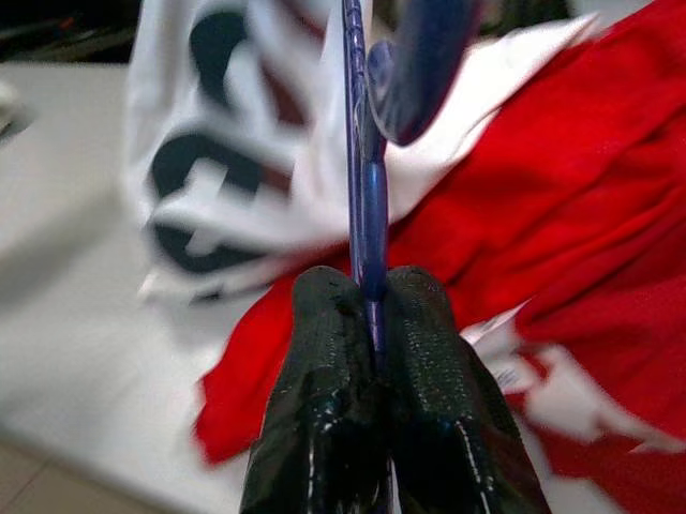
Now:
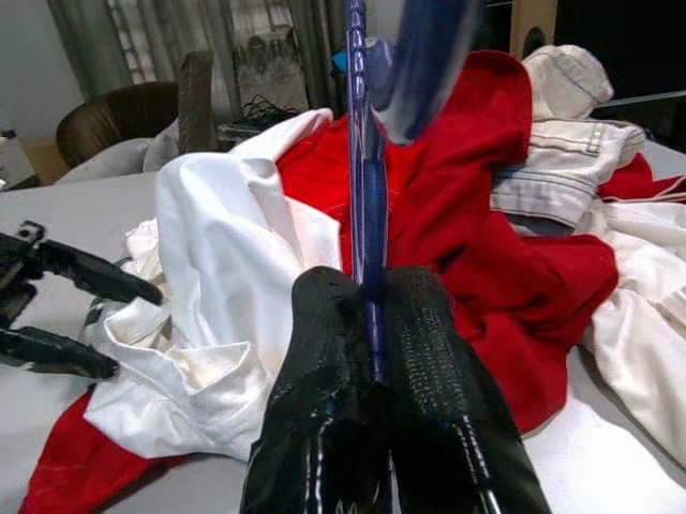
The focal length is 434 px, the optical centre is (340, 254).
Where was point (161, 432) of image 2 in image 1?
hidden
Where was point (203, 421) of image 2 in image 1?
hidden
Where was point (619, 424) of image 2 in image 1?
out of view
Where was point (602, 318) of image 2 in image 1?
out of view
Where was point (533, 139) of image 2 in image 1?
out of view
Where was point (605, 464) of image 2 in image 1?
out of view
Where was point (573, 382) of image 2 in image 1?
out of view
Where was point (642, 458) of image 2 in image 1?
out of view
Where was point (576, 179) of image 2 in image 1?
out of view
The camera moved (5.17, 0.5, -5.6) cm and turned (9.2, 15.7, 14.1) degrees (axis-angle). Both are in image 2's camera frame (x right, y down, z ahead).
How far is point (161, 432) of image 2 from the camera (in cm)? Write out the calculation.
In image 1: hidden, so can't triangulate
Depth by eye ≈ 22.8 cm
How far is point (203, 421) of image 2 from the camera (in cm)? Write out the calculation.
In image 1: hidden, so can't triangulate
Depth by eye ≈ 21.8 cm
